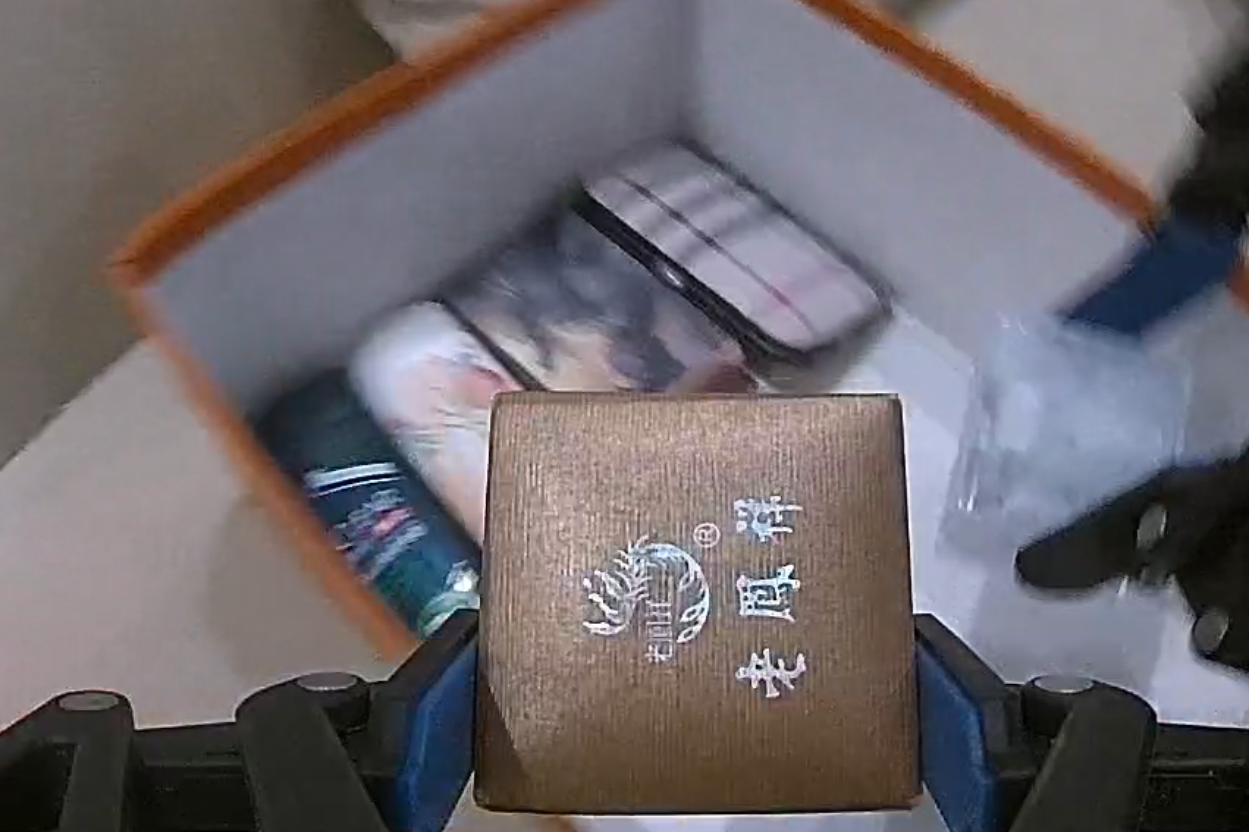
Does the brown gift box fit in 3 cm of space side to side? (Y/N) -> N
